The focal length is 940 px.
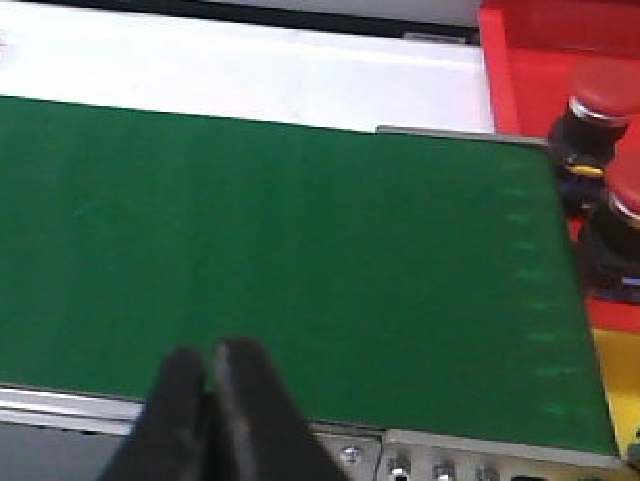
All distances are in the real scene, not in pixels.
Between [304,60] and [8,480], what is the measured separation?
12.12 inches

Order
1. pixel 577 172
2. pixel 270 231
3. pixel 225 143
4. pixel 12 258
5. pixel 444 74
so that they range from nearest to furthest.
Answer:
pixel 12 258, pixel 270 231, pixel 225 143, pixel 577 172, pixel 444 74

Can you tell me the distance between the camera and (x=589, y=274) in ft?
1.407

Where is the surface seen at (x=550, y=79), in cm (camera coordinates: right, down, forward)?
(13.4, -9.5, 57.1)

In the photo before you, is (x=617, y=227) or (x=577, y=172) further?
(x=577, y=172)

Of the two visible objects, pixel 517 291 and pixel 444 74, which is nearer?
pixel 517 291

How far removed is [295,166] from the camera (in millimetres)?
400

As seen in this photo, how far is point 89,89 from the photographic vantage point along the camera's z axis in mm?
528

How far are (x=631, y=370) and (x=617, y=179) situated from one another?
8.0 cm

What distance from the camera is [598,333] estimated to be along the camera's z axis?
411mm

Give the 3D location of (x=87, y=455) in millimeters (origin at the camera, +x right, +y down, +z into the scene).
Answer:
(-83, 76, 338)

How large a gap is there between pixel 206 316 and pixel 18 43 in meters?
0.290

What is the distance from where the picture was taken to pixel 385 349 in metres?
0.343

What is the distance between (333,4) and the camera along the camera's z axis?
0.583 metres

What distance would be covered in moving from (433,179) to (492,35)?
0.179 metres

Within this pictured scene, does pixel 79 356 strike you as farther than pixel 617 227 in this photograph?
No

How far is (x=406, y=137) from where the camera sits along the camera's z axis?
1.376 feet

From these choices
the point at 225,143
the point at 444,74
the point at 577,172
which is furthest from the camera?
the point at 444,74

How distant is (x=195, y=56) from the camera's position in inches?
21.99

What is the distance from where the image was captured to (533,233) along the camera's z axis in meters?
0.389

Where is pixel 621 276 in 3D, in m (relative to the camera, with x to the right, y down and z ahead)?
(0.126, 0.014, 0.424)

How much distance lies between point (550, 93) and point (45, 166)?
309mm

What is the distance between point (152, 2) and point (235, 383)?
1.713 feet
